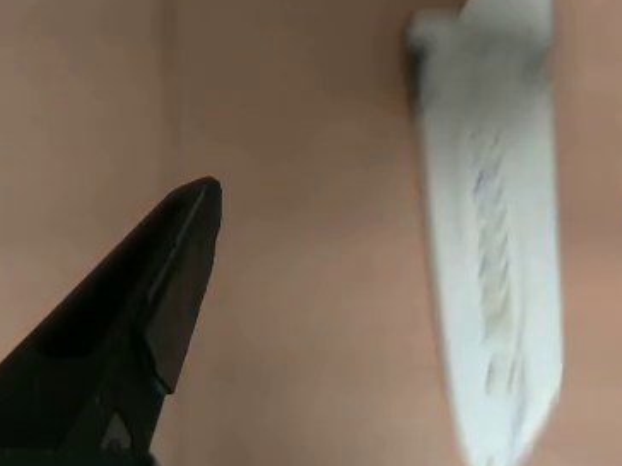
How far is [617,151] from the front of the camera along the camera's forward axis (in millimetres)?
191

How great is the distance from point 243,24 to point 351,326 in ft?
0.37

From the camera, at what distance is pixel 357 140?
198mm

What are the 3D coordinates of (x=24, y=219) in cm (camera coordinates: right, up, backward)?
(-9.5, 0.5, -20.5)

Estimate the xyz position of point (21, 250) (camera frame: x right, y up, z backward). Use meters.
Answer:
(-0.096, -0.005, -0.205)

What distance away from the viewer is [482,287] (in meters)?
0.19

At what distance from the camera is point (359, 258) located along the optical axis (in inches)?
7.79

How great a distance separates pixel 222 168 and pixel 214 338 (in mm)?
59

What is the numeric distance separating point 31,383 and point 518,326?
15.6cm

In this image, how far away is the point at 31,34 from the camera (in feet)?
0.67

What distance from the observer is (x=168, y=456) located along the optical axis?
205 millimetres

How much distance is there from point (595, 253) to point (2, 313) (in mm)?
207

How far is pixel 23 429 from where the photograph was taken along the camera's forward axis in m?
0.07

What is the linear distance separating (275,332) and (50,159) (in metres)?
0.10

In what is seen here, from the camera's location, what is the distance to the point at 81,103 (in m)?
0.20

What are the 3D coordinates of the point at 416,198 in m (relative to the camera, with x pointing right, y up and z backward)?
(0.038, 0.012, -0.196)

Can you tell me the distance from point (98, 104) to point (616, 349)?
0.670 ft

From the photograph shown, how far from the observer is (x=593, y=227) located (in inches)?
7.56
